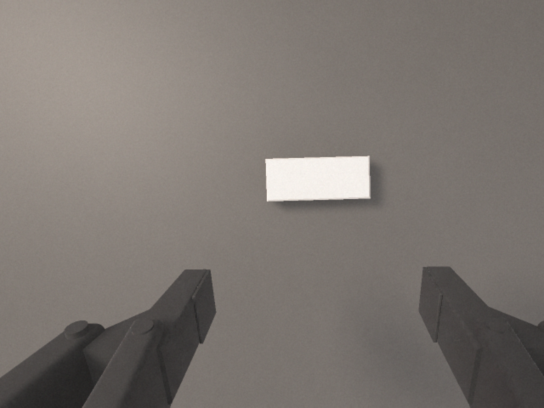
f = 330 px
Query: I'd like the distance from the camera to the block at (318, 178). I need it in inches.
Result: 8 inches
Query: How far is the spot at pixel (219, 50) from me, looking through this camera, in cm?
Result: 21 centimeters
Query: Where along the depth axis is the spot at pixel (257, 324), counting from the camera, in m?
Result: 0.22 meters
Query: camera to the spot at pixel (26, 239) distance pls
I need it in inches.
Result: 9 inches
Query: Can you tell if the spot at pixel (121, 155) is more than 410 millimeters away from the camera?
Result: no
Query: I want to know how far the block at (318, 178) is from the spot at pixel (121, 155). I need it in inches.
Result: 5 inches
